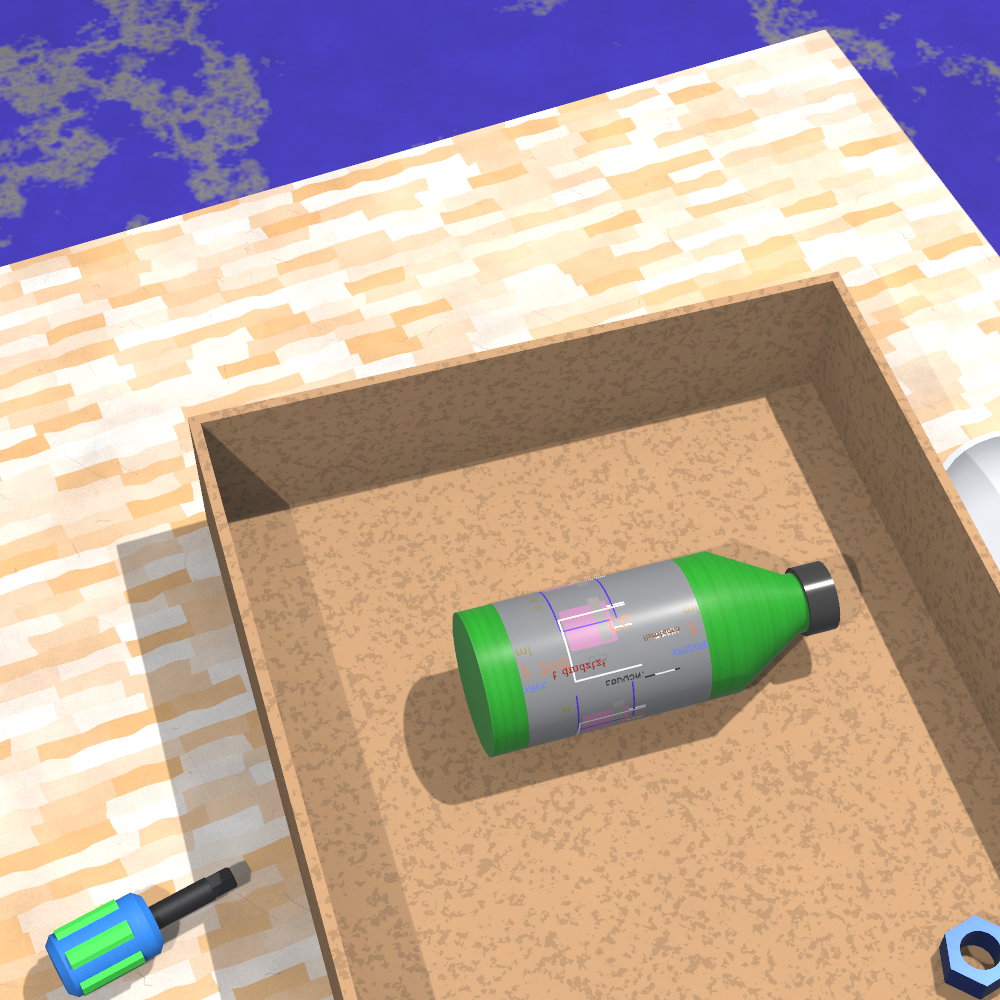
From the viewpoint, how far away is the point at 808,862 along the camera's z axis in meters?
0.829

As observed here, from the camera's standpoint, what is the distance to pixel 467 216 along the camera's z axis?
1047 millimetres

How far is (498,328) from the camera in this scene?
1.002 metres

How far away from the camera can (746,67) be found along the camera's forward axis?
3.658 feet

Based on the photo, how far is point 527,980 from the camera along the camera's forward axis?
79.8cm

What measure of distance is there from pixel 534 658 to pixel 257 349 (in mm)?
260

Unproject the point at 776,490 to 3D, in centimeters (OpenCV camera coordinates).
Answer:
(12.8, -0.4, 94.1)

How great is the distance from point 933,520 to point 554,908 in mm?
232

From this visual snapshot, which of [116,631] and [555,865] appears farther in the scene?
[116,631]

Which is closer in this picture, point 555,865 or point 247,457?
point 555,865

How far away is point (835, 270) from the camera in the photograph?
1026mm

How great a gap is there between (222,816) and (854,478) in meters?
0.329

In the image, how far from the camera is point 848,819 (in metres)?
0.841

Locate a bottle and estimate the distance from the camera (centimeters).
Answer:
(630, 645), 82.2 centimeters

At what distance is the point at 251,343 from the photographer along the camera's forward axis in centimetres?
99.5

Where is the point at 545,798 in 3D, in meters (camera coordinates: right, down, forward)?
(0.019, 0.124, 0.845)

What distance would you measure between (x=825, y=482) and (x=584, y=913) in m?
0.246
